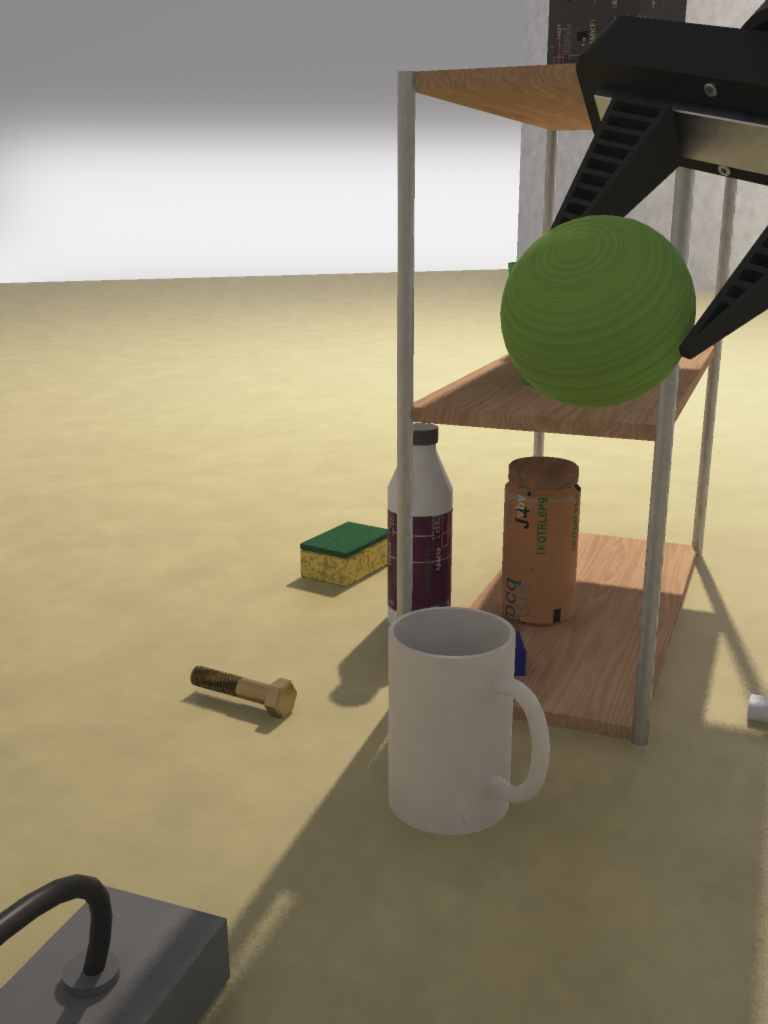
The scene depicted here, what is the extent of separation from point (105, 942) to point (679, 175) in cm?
50.3

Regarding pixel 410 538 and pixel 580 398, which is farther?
pixel 410 538

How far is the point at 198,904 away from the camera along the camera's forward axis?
539 millimetres

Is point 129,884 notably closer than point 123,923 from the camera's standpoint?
No

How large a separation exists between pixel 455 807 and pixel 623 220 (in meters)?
0.389

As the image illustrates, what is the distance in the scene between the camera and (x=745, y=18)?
382.6 centimetres

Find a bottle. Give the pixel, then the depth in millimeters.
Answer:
(425, 527), 853 millimeters

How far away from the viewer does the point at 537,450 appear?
1.097 m

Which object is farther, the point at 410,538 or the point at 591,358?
the point at 410,538

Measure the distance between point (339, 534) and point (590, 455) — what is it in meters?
0.593

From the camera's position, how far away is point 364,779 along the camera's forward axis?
2.149 feet

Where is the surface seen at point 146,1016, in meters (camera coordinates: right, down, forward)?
(-0.098, 0.209, 0.417)

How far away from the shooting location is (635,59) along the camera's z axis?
0.357m

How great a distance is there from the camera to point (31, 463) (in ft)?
4.768

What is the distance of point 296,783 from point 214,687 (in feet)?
0.443

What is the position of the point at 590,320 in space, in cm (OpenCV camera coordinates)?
(6.0, -5.6, 29.3)

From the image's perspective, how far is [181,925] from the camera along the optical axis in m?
0.468

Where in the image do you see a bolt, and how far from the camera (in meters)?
(248, 690), 0.740 meters

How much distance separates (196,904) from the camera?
1.768 feet
